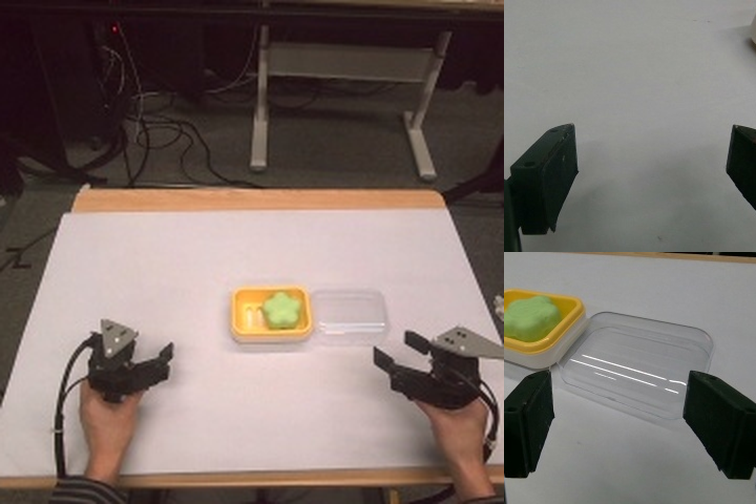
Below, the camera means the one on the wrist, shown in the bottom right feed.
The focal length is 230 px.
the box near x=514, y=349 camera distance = 8 inches
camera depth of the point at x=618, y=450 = 7 inches
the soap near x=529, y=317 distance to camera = 8 inches
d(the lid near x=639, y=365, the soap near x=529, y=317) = 5 inches
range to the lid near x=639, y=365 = 9 inches
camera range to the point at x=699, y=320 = 11 inches
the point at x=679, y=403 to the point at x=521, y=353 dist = 6 inches
